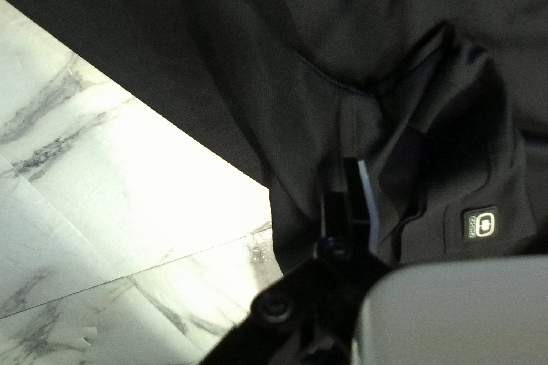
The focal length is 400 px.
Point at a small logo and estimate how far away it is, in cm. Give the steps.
Position in the image: (480, 219)
Edge pixels: (463, 226), (497, 220)
Size in pixels = sqrt((497 - 463)^2 + (226 - 220)^2) = 35 px
Physical size: about 2.2 cm
Depth = focal length * physical size / size in pixels = 400 * 2.2 / 35 = 25.1 cm
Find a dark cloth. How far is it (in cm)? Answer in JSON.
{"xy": [464, 76], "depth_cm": 18.9}
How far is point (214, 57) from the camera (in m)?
0.188
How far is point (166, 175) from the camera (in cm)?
23.2
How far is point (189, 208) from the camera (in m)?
0.247
